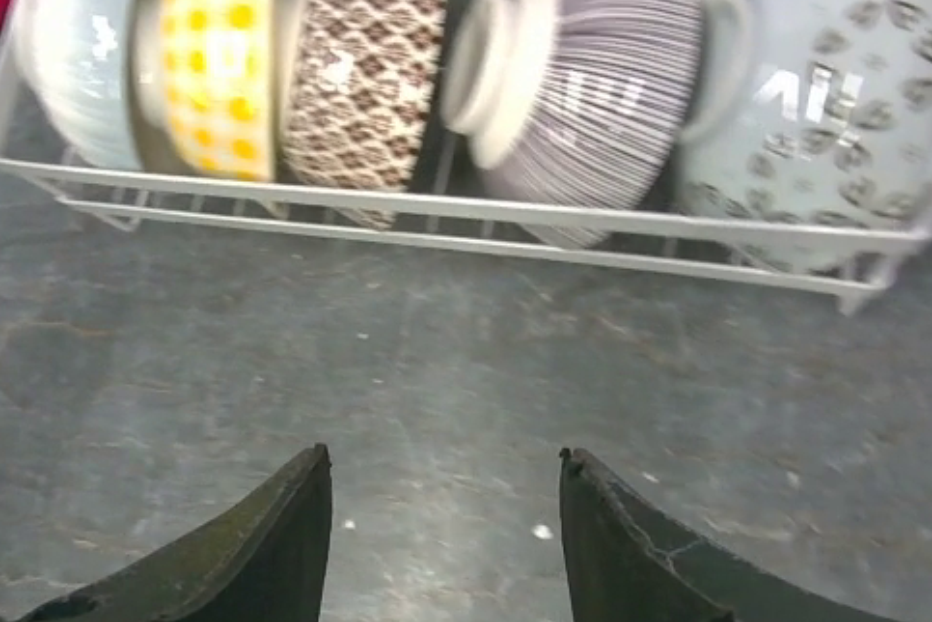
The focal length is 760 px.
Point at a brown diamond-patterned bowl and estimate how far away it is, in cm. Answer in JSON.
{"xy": [361, 29], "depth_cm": 26.3}
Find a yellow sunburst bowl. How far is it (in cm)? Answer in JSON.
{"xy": [203, 37], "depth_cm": 27.6}
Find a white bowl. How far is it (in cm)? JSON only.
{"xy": [74, 24], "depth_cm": 28.5}
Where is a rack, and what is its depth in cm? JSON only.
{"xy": [674, 232], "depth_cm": 25.2}
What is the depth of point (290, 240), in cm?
41.7
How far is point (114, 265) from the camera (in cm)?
45.3
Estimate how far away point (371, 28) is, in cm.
26.3
